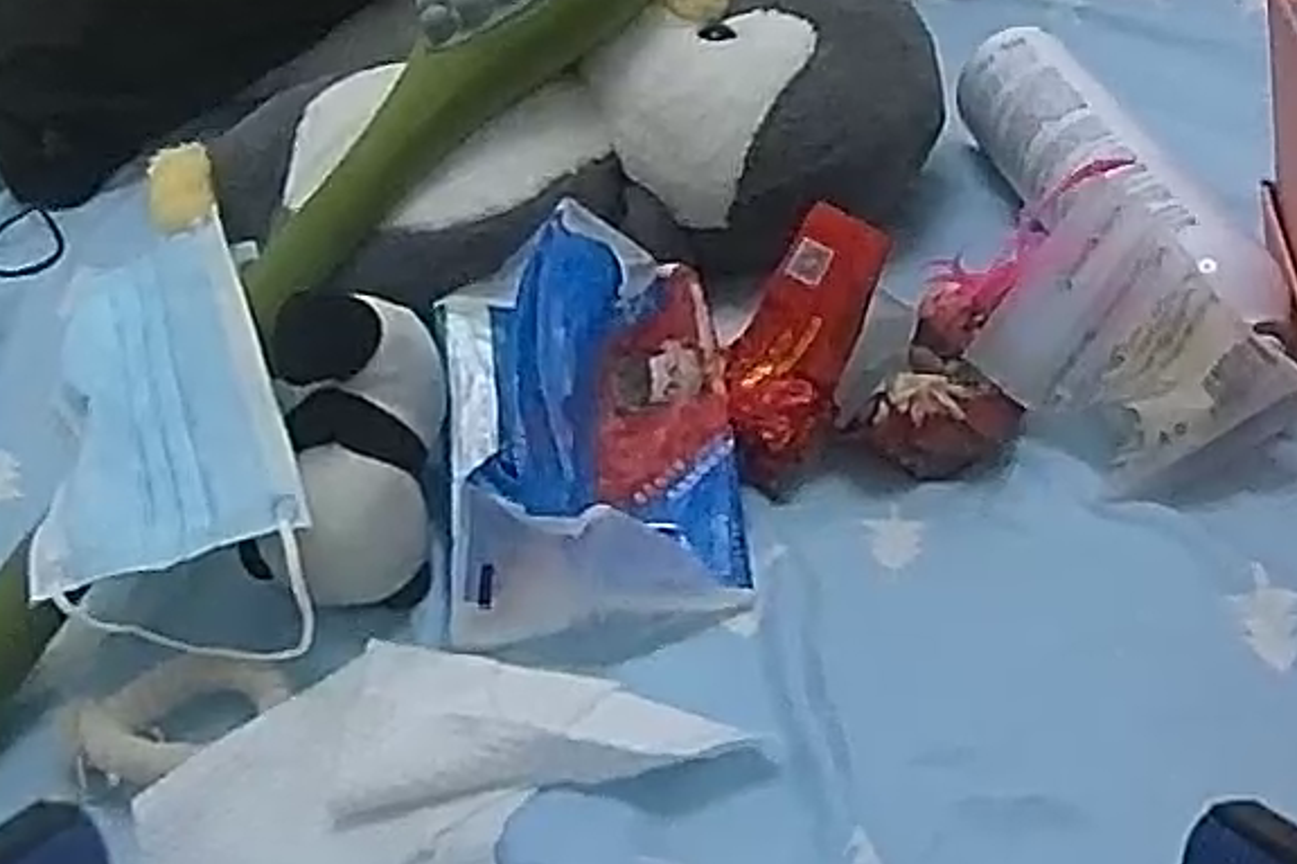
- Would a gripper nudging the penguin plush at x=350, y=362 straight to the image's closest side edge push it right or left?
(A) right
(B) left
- (B) left
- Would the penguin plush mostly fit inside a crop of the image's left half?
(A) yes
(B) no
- (A) yes
